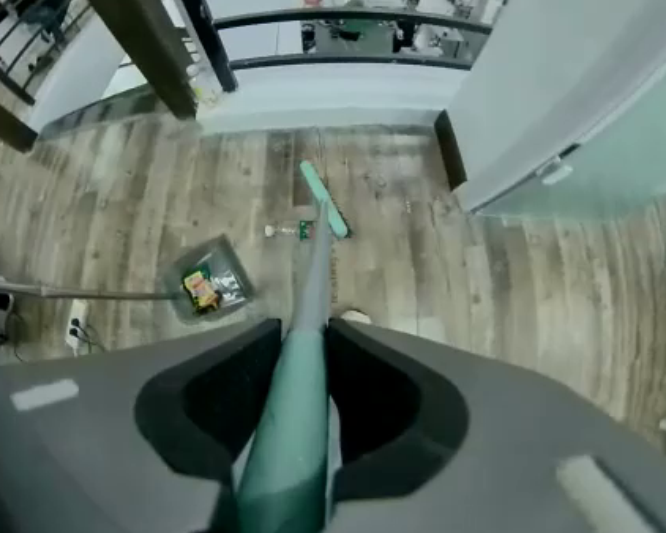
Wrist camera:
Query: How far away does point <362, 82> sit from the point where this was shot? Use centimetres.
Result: 77.0 centimetres.
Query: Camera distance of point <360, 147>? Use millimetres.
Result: 842 millimetres.
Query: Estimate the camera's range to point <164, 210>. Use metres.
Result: 0.772 metres.
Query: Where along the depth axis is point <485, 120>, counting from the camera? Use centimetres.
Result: 58.4 centimetres.
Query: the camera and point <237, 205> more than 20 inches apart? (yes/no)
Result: Yes.
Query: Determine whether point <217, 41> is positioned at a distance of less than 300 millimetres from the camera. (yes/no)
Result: No.
